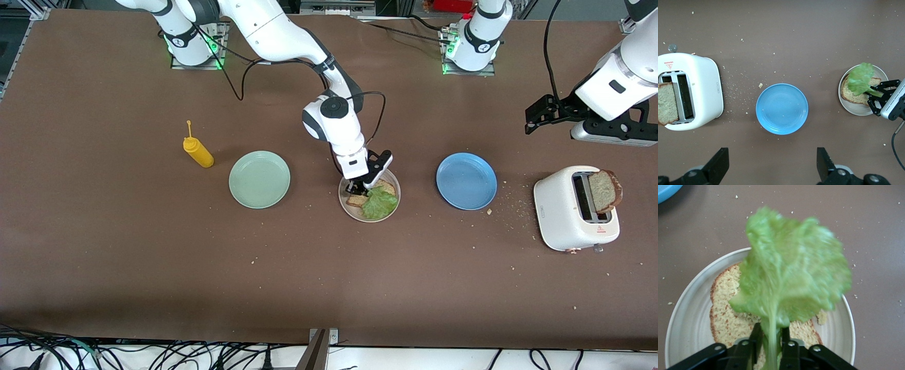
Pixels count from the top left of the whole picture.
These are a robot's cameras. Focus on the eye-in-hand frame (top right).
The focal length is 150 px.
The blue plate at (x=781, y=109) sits 42 cm from the gripper's fingertips.
